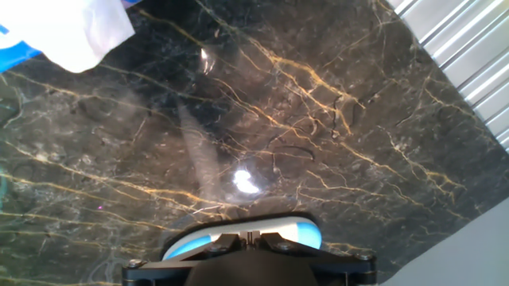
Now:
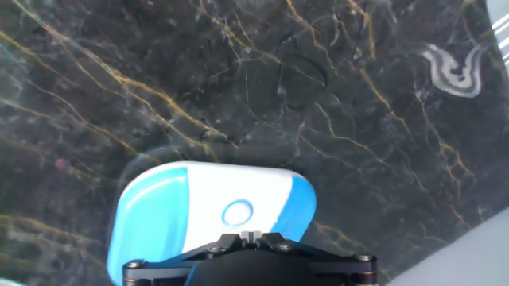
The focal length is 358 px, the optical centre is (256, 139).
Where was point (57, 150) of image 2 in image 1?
[110, 240]
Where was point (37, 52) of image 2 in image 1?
[86, 190]
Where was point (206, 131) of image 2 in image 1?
[221, 206]
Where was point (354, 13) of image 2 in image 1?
[326, 111]
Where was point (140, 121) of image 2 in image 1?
[168, 211]
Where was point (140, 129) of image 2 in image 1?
[169, 215]
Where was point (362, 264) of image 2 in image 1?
on the gripper
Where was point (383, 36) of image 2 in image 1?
[356, 119]
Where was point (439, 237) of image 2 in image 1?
[441, 232]
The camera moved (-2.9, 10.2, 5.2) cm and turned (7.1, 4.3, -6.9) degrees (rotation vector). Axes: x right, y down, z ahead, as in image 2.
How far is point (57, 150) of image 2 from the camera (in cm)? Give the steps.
In image 1: (110, 240)
Lens distortion: small
Without the rotation = (110, 240) rotated by (-7.1, -4.3, 6.9) degrees = (56, 273)
Parallax in y = 273 - 150 = 123 px
Pixels from centre = 273 - 139 = 134 px
Depth = (focal length * move down - pixels from centre * move ahead) / parallax = (358 * 10.2 - 134 * 5.2) / 123 = (3651.6 - 696.8) / 123 = 2954.8 / 123 = 24.0 cm
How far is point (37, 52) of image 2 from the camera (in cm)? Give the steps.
In image 1: (86, 190)
Lens distortion: small
Without the rotation = (86, 190) rotated by (-7.1, -4.3, 6.9) degrees = (39, 215)
Parallax in y = 215 - 52 = 163 px
Pixels from centre = 215 - 139 = 76 px
Depth = (focal length * move down - pixels from centre * move ahead) / parallax = (358 * 10.2 - 76 * 5.2) / 163 = (3651.6 - 395.2) / 163 = 3256.4 / 163 = 20.0 cm
